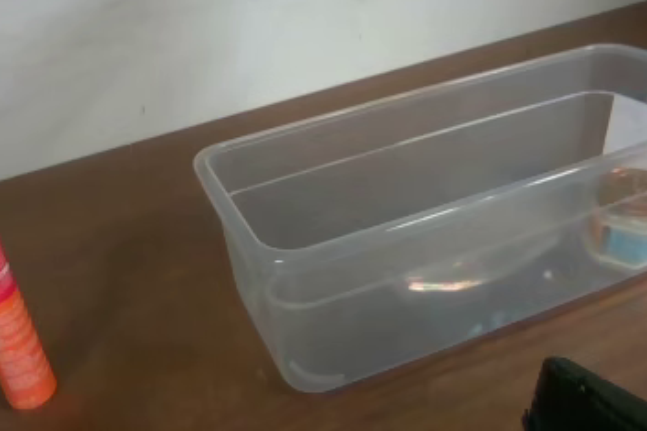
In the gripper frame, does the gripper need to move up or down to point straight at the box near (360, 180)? down
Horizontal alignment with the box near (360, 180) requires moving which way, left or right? right
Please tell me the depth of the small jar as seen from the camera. 333 mm
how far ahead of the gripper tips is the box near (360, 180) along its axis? 292 mm
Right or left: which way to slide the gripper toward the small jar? right
